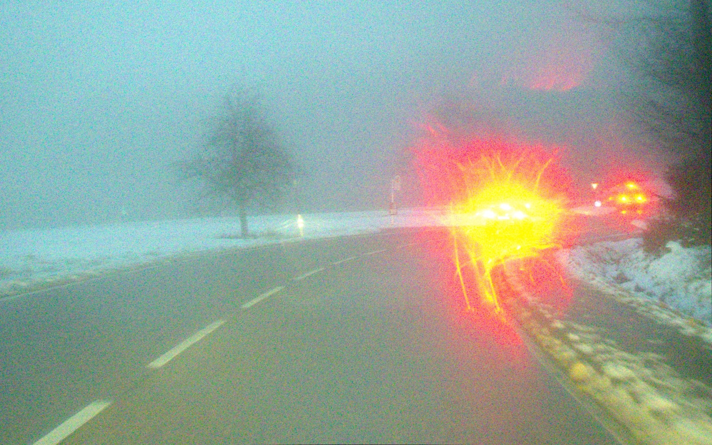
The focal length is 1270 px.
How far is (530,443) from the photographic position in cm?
809

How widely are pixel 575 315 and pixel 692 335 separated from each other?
2.36m

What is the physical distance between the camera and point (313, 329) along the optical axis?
14.6 meters

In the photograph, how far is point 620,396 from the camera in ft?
32.7

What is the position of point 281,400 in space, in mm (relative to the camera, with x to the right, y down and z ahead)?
(-539, 1356, 9494)

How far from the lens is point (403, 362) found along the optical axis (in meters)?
11.8

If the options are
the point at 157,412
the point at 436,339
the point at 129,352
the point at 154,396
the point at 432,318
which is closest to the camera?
the point at 157,412

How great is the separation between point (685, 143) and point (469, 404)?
33196mm

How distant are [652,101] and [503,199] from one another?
17.1 m

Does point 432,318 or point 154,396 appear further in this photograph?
point 432,318

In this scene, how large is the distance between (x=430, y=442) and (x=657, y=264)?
23.7m

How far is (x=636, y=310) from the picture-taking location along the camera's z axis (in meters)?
16.9

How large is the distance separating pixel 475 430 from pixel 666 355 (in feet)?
11.8

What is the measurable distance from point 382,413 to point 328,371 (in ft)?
7.16

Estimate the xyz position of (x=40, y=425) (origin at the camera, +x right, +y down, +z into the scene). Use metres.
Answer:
(-2.04, 1.34, 8.28)

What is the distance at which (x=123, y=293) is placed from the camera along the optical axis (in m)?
19.0

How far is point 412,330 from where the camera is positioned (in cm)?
1485

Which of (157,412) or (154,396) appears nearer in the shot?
(157,412)

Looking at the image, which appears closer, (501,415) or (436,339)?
(501,415)

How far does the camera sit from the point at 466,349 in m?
13.1

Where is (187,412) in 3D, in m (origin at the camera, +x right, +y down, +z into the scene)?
(-1.16, 1.34, 8.83)

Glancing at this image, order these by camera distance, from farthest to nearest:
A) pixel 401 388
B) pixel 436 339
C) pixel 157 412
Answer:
pixel 436 339 > pixel 401 388 > pixel 157 412

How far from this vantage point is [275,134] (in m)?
59.1
